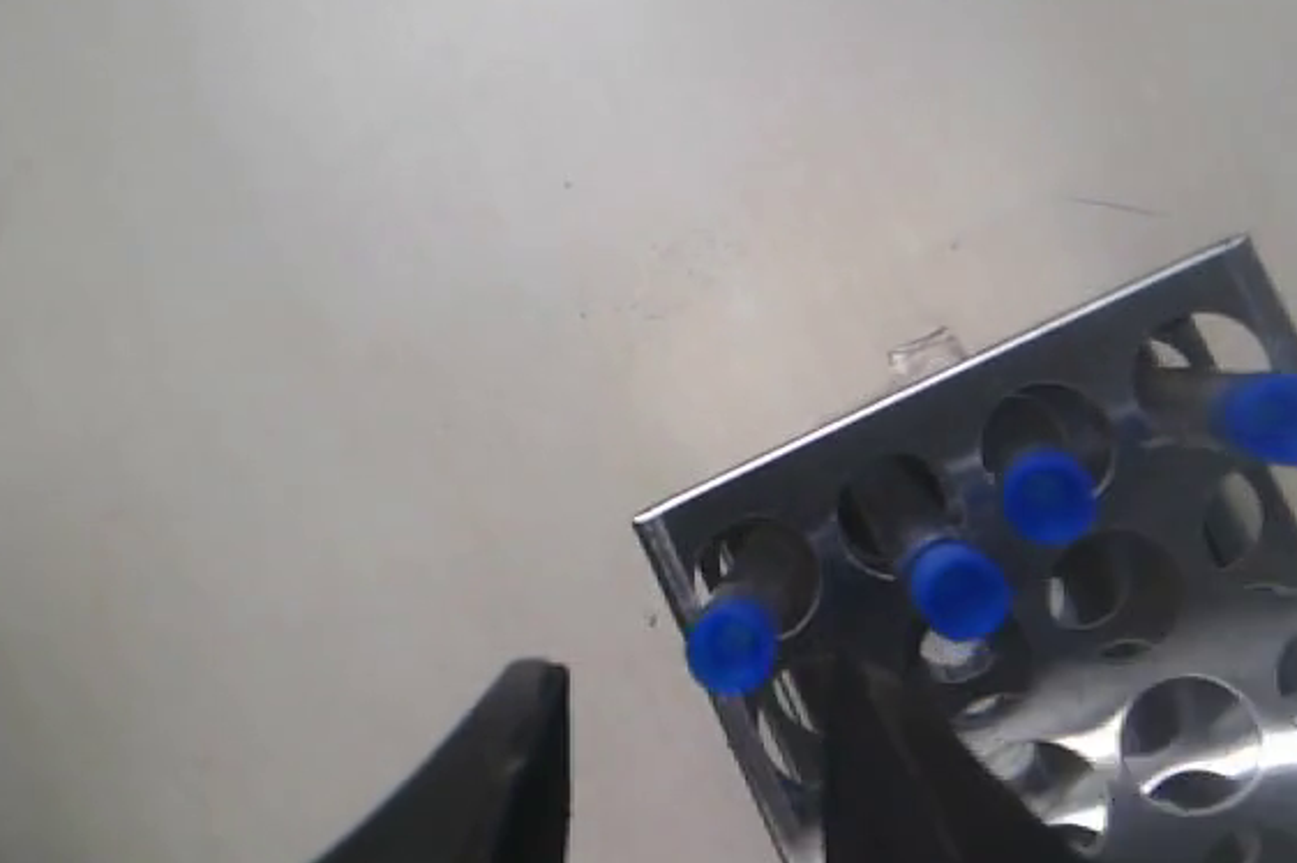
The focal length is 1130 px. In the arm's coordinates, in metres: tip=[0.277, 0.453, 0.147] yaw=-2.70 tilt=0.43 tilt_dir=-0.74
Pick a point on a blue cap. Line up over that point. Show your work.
Blue cap: pixel (1279, 416)
Where the gripper would land: (736, 690)
Offset right in the image: about 0.068 m
Offset up in the image: about 0.036 m
Image right, in the arm's axes = (cos(yaw), sin(yaw)) = (cos(-2.70), sin(-2.70)) = (-0.904, -0.427)
Image up, in the arm's axes = (-sin(yaw), cos(yaw)) = (0.427, -0.904)
Move = offset right * image right + offset up * image up = 0.068 * (-0.904, -0.427) + 0.036 * (0.427, -0.904) = (-0.046, -0.062) m
Goal = tip + move = (0.277, 0.453) + (-0.046, -0.062) = (0.231, 0.391) m
Distance to move = sqrt((-0.046)^2 + (-0.062)^2) = 0.077 m
Already lined up (within 0.02 m)? 0.077 >= 0.02, so no
